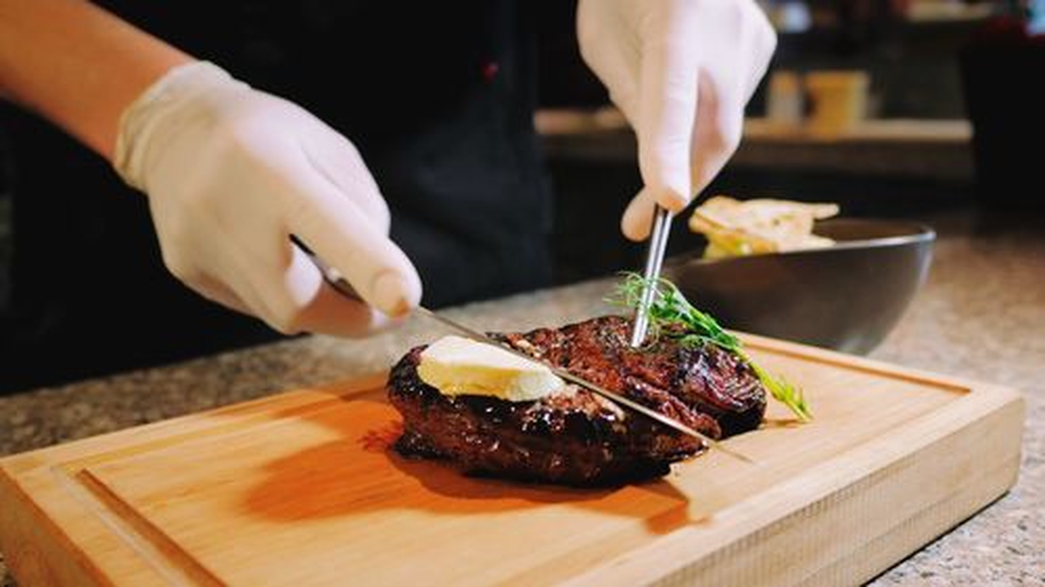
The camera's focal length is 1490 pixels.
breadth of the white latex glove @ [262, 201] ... 105 mm
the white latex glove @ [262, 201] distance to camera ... 618 mm
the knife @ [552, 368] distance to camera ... 594 mm
